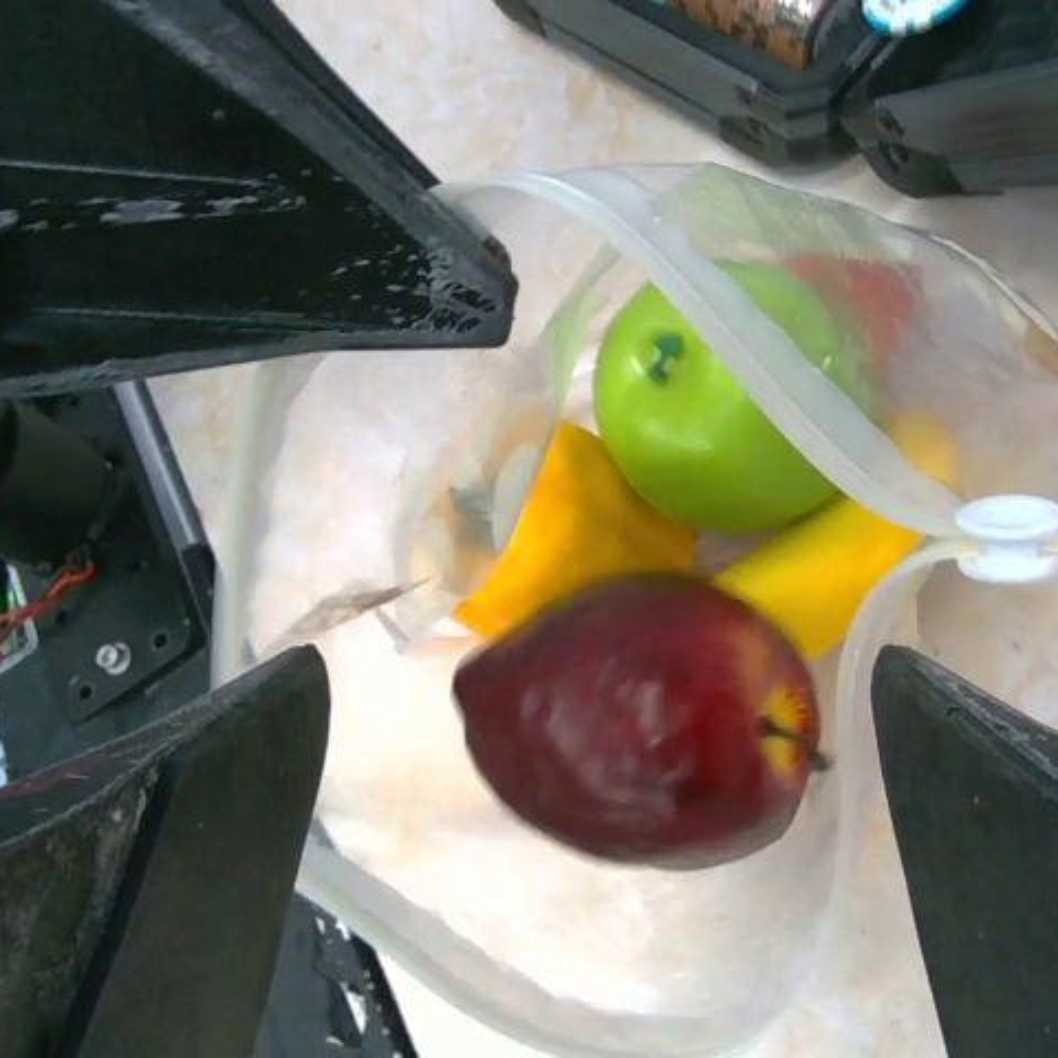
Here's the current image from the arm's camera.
the dark red apple @ (635, 704) physical width = 8 centimeters
